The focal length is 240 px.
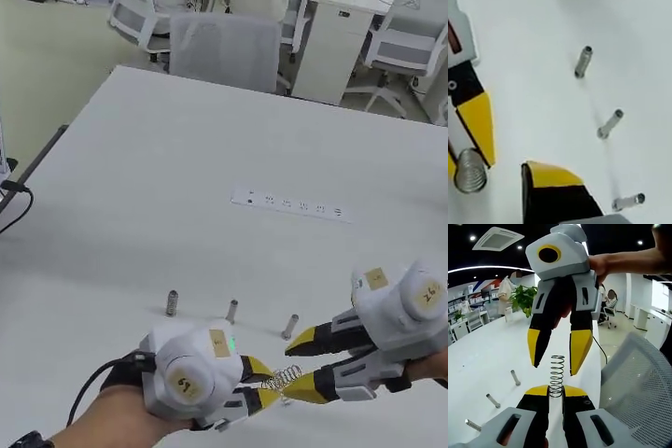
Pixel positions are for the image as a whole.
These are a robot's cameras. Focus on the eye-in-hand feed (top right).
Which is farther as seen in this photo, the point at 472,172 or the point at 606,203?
the point at 606,203

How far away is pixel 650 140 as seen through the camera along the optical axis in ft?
1.11

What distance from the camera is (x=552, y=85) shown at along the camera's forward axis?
0.35m

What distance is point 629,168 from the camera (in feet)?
1.03

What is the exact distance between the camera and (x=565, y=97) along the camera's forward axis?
1.137 feet

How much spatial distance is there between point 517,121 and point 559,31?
7.42 inches

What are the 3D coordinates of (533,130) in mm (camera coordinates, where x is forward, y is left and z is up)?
(314, 34, -24)

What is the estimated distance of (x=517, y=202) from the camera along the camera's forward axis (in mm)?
269

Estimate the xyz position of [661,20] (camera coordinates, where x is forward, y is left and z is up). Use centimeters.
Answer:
(48.0, -24.1, 18.1)

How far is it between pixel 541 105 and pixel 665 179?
216 mm

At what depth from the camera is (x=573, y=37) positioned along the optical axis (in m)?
0.41

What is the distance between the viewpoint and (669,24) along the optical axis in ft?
1.57

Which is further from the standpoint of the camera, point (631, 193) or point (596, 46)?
point (596, 46)

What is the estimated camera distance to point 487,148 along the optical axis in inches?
5.72

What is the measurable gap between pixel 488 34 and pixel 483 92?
0.913 ft

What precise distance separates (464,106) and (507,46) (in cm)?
26.1

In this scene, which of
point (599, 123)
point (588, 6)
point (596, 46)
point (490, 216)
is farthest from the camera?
point (588, 6)
